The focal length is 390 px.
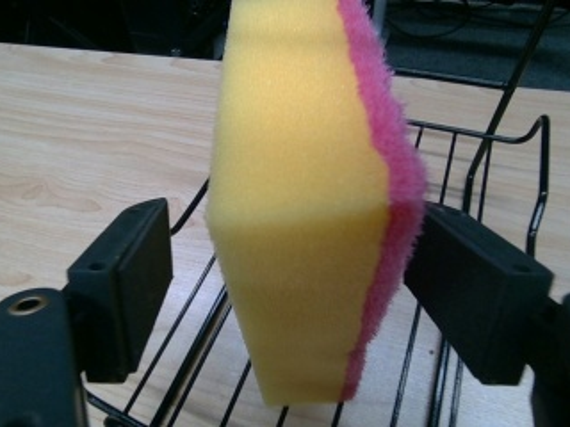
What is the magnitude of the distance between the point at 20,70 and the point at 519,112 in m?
0.443

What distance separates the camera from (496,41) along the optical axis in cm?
149.0

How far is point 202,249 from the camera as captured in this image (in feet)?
0.721

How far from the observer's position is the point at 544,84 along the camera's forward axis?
1.311 m

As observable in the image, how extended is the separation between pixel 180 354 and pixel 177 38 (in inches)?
60.88

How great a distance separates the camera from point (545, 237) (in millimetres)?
212

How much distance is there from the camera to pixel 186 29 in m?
1.508

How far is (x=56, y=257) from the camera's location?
0.734ft

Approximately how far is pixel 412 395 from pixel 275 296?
0.130 metres

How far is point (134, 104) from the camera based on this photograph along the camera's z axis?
31.6cm

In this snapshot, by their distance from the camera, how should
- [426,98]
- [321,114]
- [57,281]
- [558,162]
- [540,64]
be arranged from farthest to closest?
1. [540,64]
2. [426,98]
3. [558,162]
4. [57,281]
5. [321,114]

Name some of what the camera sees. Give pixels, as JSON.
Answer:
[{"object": "wire basket", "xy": [494, 145]}]

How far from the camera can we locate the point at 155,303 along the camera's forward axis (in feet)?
0.293

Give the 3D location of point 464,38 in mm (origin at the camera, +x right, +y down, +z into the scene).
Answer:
(682, -672, 1524)

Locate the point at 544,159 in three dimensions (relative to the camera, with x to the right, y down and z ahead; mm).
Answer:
(109, -23, 170)

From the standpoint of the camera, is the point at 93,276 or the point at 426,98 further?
the point at 426,98

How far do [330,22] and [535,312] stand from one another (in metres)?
0.068
